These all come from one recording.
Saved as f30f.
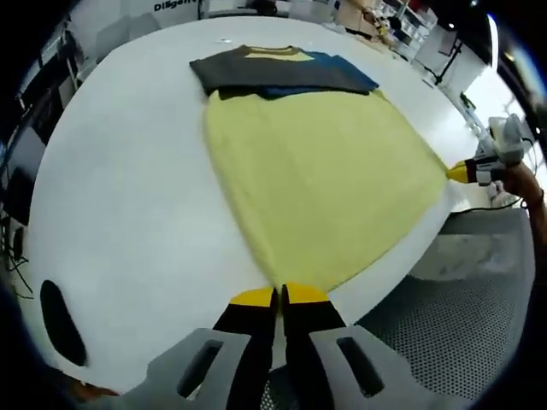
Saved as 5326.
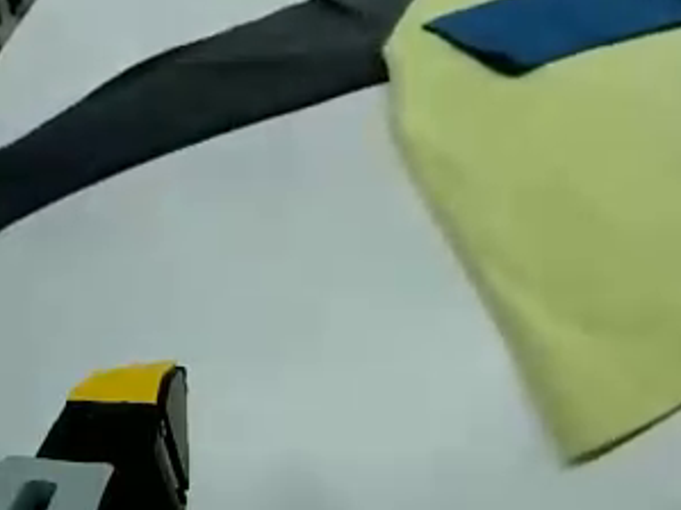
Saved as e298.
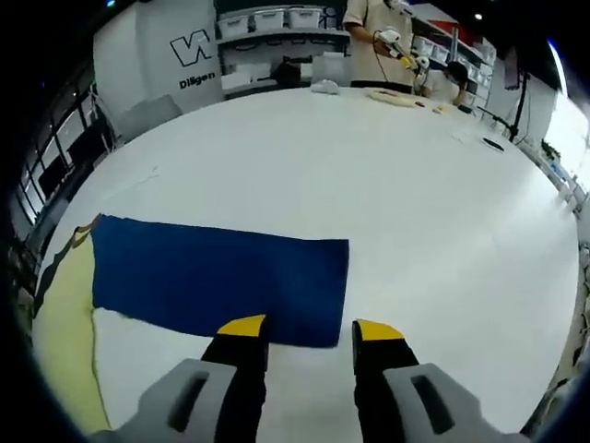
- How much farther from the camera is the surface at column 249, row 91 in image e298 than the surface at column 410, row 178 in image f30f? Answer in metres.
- 1.301 m
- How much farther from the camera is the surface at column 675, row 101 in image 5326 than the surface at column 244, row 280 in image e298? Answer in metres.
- 0.095 m
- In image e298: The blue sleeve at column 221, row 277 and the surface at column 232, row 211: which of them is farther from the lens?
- the surface at column 232, row 211
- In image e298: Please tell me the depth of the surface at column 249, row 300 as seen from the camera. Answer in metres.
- 0.135 m
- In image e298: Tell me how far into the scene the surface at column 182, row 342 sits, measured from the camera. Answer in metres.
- 0.111 m
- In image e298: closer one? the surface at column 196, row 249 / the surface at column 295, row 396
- the surface at column 295, row 396
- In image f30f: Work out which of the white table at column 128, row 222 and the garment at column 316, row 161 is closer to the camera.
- the white table
